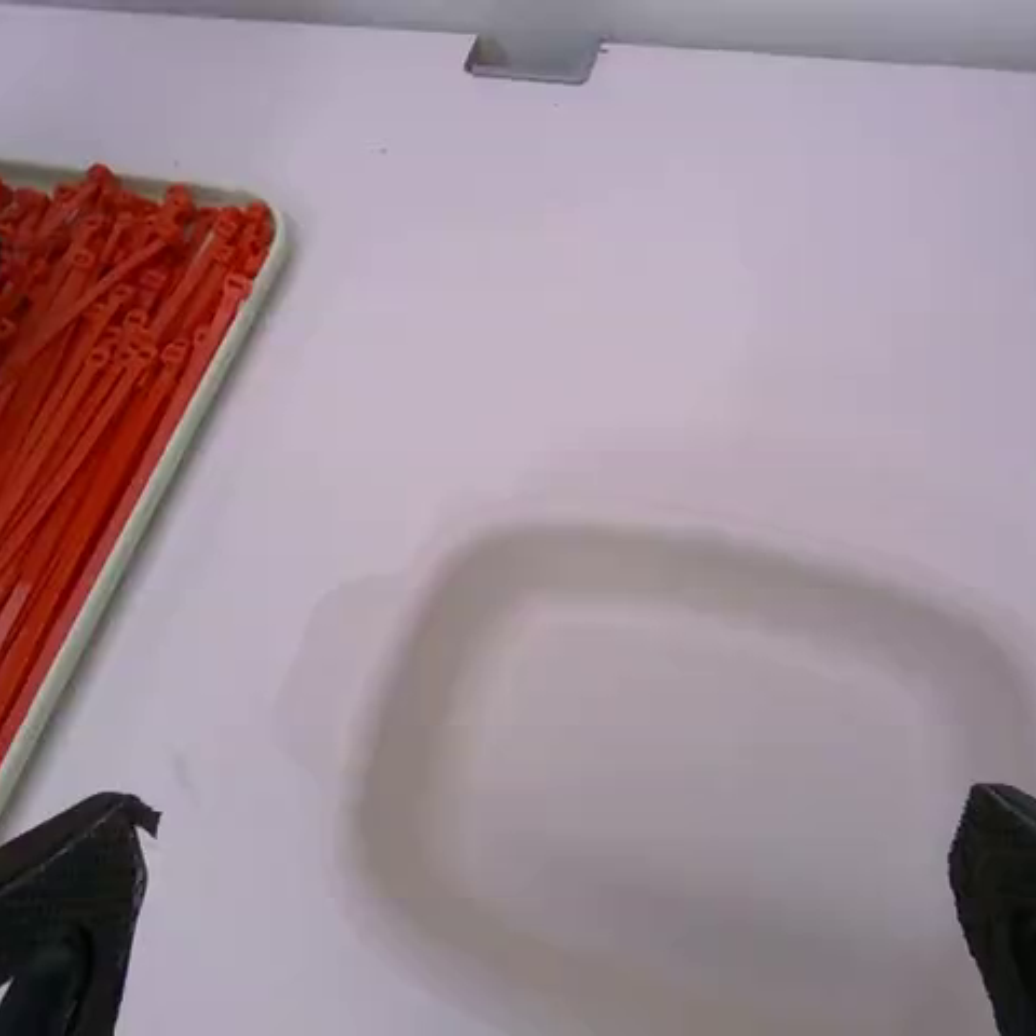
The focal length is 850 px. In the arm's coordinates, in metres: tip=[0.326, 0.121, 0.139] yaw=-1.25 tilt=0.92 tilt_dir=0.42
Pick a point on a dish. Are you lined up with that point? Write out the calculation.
Dish: at (698, 715)
Where the gripper would land if it went straight down: (631, 906)
Error right in the image: about 0.024 m
Error up in the image: about 0.055 m
Image right, in the arm's axes = (cos(yaw), sin(yaw)) = (cos(-1.25), sin(-1.25)) = (0.315, -0.949)
Image up, in the arm's axes = (-sin(yaw), cos(yaw)) = (0.949, 0.315)
Move = error right * image right + error up * image up = 0.024 * (0.315, -0.949) + 0.055 * (0.949, 0.315) = (0.060, -0.005) m
New position = tip + move = (0.326, 0.121) + (0.060, -0.005) = (0.386, 0.116) m
Length of the move = sqrt(0.060^2 + (-0.005)^2) = 0.060 m
Lined up (within 0.02 m)? 0.060 >= 0.02, so no
